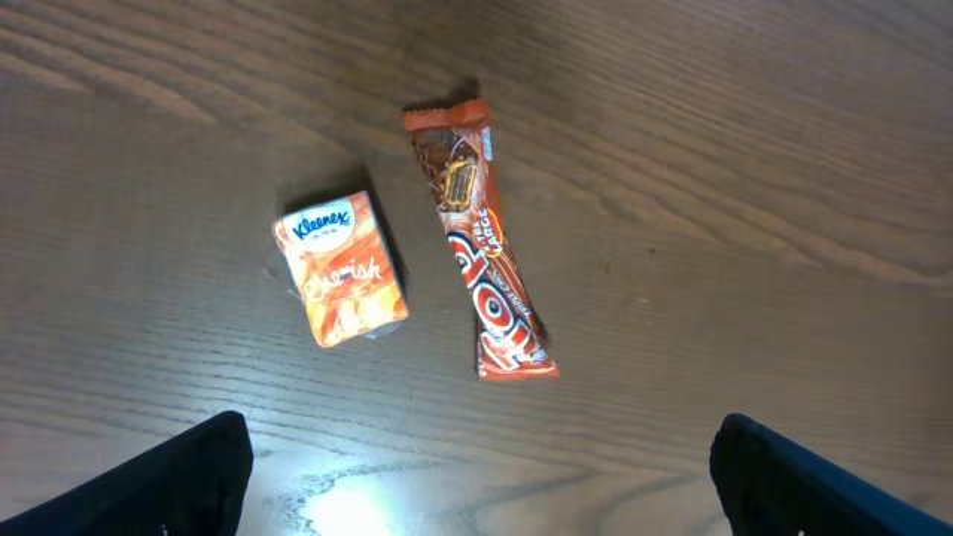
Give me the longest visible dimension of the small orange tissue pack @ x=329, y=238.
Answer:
~7 centimetres
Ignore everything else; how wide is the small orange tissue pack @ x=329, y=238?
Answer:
~5 centimetres
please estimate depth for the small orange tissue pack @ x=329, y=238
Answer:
~26 centimetres
